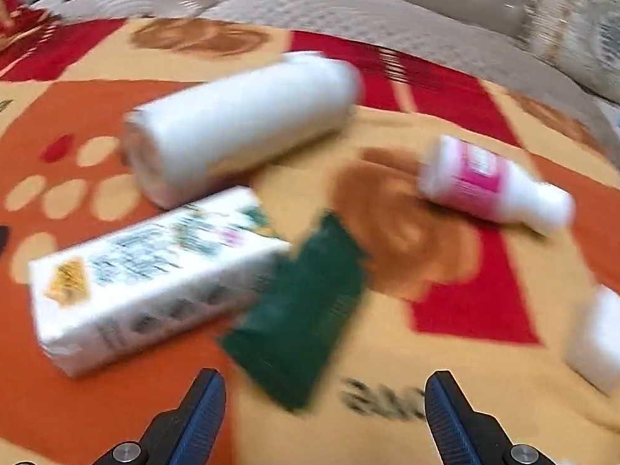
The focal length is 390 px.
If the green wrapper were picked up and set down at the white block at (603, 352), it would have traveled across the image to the right.
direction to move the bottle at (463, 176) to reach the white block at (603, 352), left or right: right
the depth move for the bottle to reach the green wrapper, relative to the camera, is closer
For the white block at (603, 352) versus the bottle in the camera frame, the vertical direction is down.
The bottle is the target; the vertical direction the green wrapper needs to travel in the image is up.
